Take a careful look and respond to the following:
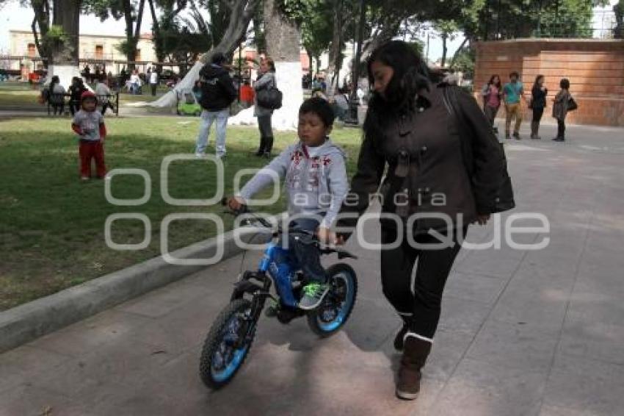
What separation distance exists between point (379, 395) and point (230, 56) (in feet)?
89.7

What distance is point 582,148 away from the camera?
1602 cm

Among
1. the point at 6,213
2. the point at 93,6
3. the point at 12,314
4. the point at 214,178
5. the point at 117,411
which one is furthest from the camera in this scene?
the point at 93,6

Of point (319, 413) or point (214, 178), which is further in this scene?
point (214, 178)

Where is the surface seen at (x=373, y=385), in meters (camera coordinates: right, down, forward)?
(0.32, 0.93, 3.53)

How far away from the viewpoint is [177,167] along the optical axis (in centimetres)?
952

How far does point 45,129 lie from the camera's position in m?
13.9

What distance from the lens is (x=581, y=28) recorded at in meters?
31.1

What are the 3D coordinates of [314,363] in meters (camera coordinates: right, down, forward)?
(0.01, 0.88, 3.78)

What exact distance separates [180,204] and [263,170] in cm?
368

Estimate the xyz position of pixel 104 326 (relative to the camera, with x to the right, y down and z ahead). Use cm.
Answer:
(-129, 74, 416)

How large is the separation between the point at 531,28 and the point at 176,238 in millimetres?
40890

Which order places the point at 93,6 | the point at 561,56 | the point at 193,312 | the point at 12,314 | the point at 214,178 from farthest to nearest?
the point at 93,6 → the point at 561,56 → the point at 214,178 → the point at 193,312 → the point at 12,314

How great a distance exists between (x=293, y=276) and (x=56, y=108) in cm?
1707

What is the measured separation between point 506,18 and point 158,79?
24.3 meters

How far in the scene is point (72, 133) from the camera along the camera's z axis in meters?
13.2

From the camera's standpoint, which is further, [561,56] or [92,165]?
[561,56]

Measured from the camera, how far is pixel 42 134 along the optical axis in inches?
511

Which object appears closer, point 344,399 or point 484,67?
point 344,399

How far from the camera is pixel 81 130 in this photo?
814 centimetres

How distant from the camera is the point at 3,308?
3953 mm

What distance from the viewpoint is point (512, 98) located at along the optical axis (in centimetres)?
1738

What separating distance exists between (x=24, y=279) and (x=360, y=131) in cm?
1350
